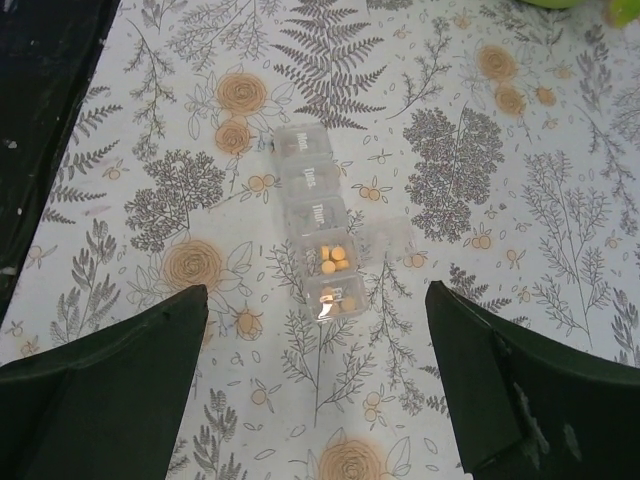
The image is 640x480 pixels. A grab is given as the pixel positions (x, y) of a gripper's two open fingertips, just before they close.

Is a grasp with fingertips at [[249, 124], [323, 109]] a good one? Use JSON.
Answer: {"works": false, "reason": "misses"}

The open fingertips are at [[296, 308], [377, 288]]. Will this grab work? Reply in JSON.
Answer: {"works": false, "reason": "slips"}

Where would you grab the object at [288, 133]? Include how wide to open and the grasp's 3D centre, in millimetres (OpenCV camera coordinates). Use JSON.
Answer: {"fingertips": [[275, 231], [355, 214]], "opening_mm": 61, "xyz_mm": [-3, -16, 288]}

